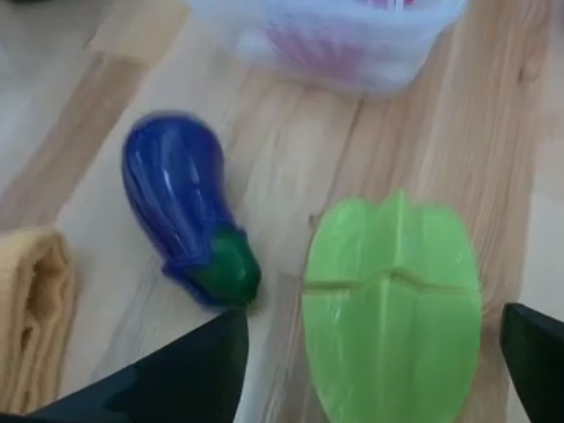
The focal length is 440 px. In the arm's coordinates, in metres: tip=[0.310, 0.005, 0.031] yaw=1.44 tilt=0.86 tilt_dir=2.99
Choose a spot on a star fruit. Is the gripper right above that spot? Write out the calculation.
Star fruit: at (392, 327)
Where the gripper would land: (372, 327)
Gap right in the image ≈ 0.004 m
Gap up in the image ≈ 0.000 m
Image right, in the arm's axes = (cos(yaw), sin(yaw)) = (cos(1.44), sin(1.44)) = (0.130, 0.991)
Image up, in the arm's axes = (-sin(yaw), cos(yaw)) = (-0.991, 0.130)
Move = gap right * image right + gap up * image up = 0.004 * (0.130, 0.991) + 0.000 * (-0.991, 0.130) = (0.001, 0.004) m
Target = tip + move = (0.310, 0.005) + (0.001, 0.004) = (0.311, 0.009) m
Distance to move = sqrt(0.001^2 + 0.004^2) = 0.004 m
Lined up (within 0.02 m)? 0.004 < 0.02, so yes
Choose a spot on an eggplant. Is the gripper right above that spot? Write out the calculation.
Eggplant: at (185, 204)
Where the gripper would land: (372, 327)
Gap right in the image ≈ -0.057 m
Gap up in the image ≈ 0.044 m
Image right, in the arm's axes = (cos(yaw), sin(yaw)) = (cos(1.44), sin(1.44)) = (0.130, 0.991)
Image up, in the arm's axes = (-sin(yaw), cos(yaw)) = (-0.991, 0.130)
Move = gap right * image right + gap up * image up = -0.057 * (0.130, 0.991) + 0.044 * (-0.991, 0.130) = (-0.051, -0.051) m
Target = tip + move = (0.310, 0.005) + (-0.051, -0.051) = (0.259, -0.046) m
Distance to move = sqrt((-0.051)^2 + (-0.051)^2) = 0.072 m
Lined up (within 0.02 m)? 0.072 >= 0.02, so no
